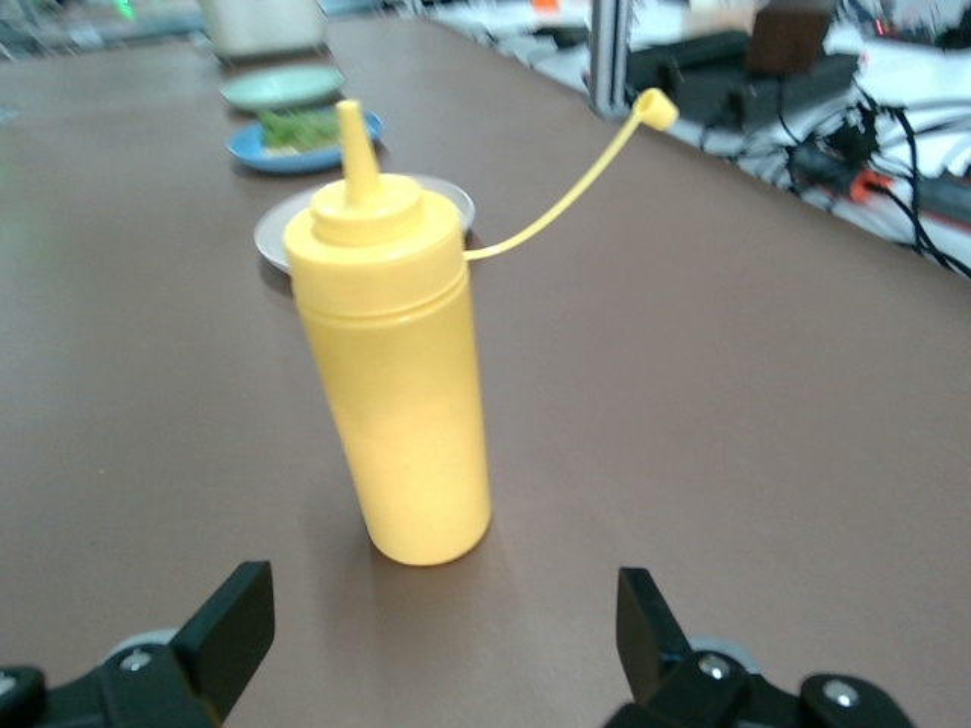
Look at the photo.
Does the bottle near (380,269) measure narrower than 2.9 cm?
No
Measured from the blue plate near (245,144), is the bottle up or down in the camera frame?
Down
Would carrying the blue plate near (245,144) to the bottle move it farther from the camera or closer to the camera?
Closer
